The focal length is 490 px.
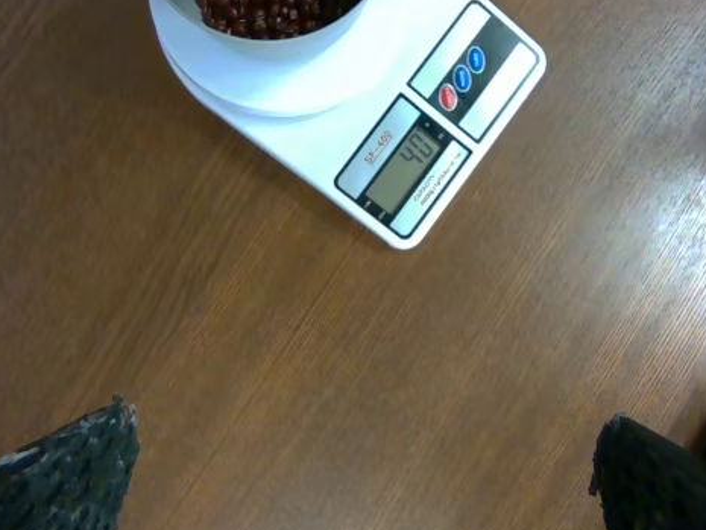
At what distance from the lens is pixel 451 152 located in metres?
0.293

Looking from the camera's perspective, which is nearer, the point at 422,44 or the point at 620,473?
the point at 620,473

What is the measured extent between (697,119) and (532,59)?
0.401 feet

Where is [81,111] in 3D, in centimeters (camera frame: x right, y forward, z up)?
(-16.7, 30.9, 9.4)

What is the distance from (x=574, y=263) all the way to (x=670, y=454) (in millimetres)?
251

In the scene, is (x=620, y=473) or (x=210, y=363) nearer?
(x=620, y=473)

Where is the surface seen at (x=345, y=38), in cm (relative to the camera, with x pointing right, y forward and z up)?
(-0.4, 27.1, 12.5)

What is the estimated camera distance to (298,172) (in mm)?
286

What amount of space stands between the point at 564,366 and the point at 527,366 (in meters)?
0.024

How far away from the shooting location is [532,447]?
0.992 ft

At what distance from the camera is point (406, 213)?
0.291 metres

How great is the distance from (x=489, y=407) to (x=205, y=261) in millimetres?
197

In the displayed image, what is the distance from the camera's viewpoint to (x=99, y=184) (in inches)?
12.08

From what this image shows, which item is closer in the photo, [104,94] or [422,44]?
[422,44]

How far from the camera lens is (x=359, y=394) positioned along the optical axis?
0.302m

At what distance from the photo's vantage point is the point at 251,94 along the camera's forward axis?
0.270m

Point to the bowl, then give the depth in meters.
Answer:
[267,25], 0.261 meters

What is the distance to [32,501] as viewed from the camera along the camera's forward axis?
0.227 ft
